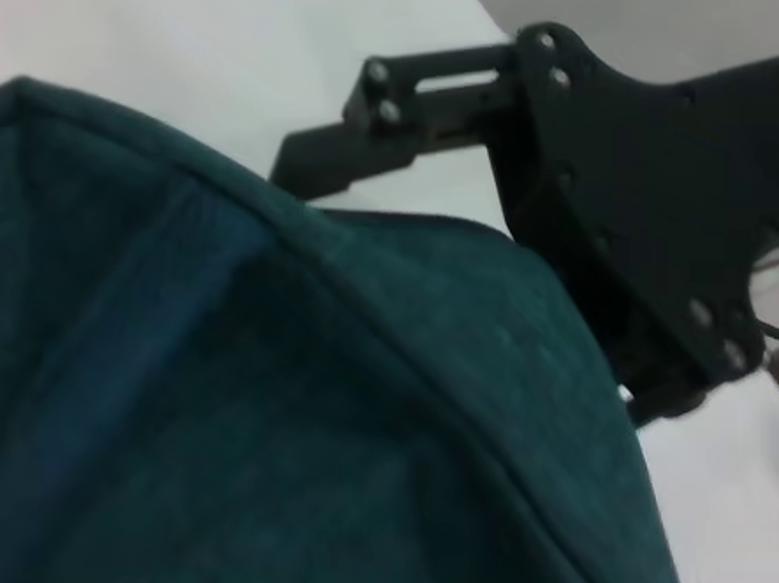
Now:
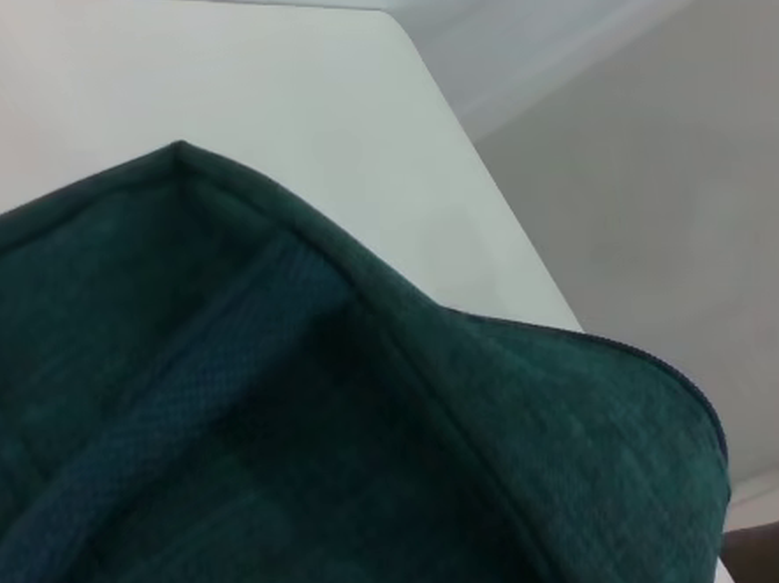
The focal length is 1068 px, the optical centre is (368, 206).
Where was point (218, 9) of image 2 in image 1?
out of view
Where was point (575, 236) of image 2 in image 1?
[589, 32]
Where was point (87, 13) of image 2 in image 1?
out of view
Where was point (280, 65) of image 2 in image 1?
out of view
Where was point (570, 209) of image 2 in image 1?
[581, 5]
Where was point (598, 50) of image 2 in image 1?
out of view
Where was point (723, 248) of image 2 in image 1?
[745, 23]
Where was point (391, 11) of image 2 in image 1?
out of view
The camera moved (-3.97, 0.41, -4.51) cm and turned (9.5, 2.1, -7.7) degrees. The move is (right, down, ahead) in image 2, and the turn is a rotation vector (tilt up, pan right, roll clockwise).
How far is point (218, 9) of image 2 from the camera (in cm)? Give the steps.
In image 1: out of view, so can't triangulate
Depth ≈ 63.7 cm
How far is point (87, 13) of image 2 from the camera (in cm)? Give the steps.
In image 1: out of view, so can't triangulate
Depth ≈ 53.5 cm
